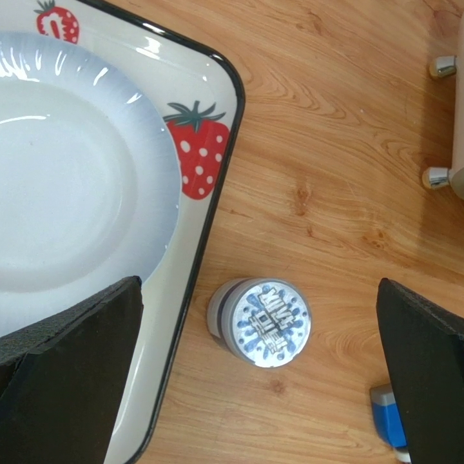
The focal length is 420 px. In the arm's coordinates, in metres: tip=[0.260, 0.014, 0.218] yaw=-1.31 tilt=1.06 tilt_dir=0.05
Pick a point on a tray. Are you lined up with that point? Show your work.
Tray: pixel (216, 87)
Spot straight below the gripper: (175, 292)
Error right in the image ≈ 0.028 m
Error up in the image ≈ 0.179 m
Image right, in the arm's axes = (cos(yaw), sin(yaw)) = (cos(-1.31), sin(-1.31)) = (0.258, -0.966)
Image up, in the arm's axes = (-sin(yaw), cos(yaw)) = (0.966, 0.258)
Move = error right · image right + error up · image up = 0.028 · (0.258, -0.966) + 0.179 · (0.966, 0.258) = (0.180, 0.019) m
New position = tip + move = (0.260, 0.014) + (0.180, 0.019) = (0.440, 0.033) m
Length of the move = √(0.180² + 0.019²) = 0.181 m
Lined up (within 0.02 m)? 0.181 ≥ 0.02, so no
